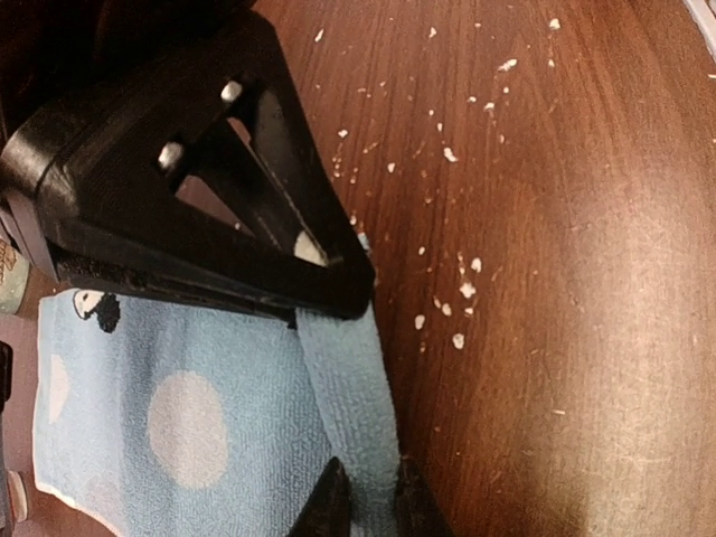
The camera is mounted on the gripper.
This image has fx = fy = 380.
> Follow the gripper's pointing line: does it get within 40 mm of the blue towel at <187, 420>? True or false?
False.
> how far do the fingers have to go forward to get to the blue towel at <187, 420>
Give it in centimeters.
2.9 cm.
